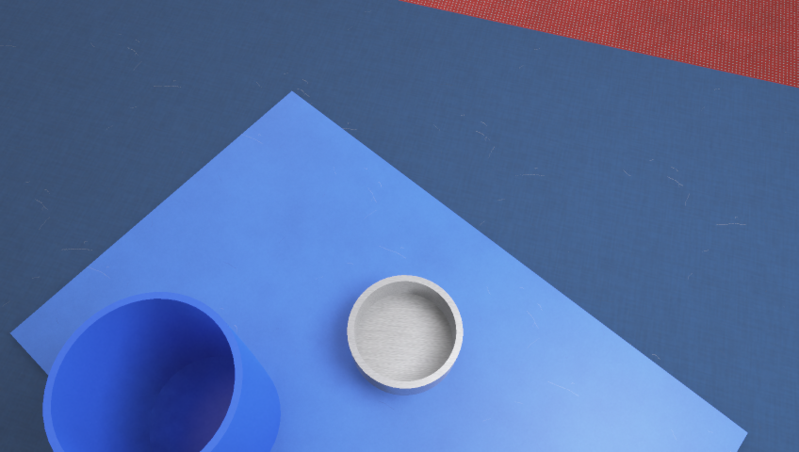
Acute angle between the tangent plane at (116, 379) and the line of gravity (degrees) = 1 deg
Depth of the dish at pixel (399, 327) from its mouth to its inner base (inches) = 1.1 inches
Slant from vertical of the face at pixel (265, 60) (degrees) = 90 deg
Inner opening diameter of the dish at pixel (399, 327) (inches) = 2.9 inches
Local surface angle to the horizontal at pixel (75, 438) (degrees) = 90 deg
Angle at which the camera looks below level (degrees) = 65 deg
